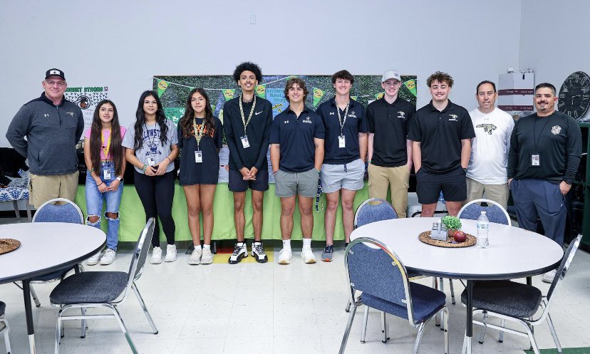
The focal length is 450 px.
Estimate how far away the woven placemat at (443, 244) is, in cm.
251.4
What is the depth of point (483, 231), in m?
2.459
